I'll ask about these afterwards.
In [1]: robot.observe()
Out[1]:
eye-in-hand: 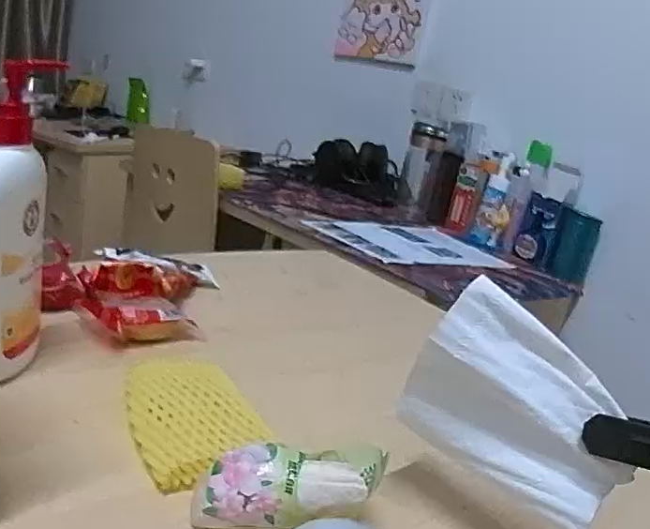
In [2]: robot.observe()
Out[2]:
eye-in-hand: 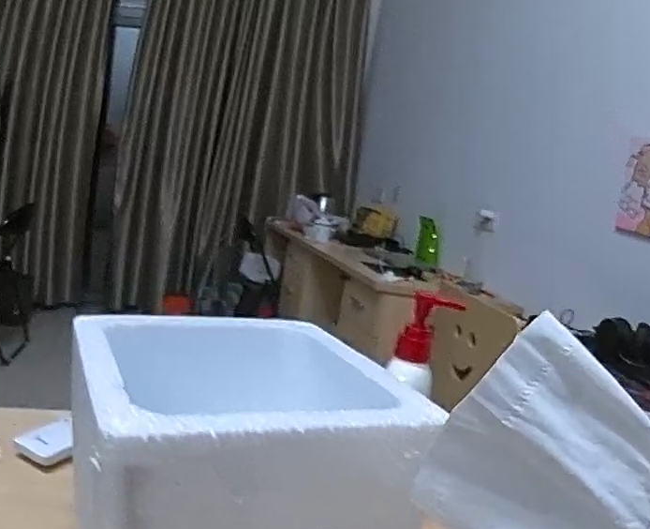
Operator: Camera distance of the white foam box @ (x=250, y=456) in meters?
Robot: 0.227 m
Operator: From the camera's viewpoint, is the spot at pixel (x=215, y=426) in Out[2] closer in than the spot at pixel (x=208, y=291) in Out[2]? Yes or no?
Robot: yes
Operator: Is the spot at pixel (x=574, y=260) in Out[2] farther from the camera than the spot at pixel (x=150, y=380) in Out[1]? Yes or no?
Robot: yes
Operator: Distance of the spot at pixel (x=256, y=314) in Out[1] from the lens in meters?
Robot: 0.513 m
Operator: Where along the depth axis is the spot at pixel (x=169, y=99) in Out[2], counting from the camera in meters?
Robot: 3.467 m
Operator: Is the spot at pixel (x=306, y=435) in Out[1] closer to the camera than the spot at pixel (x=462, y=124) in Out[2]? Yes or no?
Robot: yes
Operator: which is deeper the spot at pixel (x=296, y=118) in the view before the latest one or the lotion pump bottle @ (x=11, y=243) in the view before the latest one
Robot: the spot at pixel (x=296, y=118) in the view before the latest one
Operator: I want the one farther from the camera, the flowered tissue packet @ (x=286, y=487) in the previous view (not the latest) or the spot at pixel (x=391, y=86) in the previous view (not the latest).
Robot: the spot at pixel (x=391, y=86) in the previous view (not the latest)
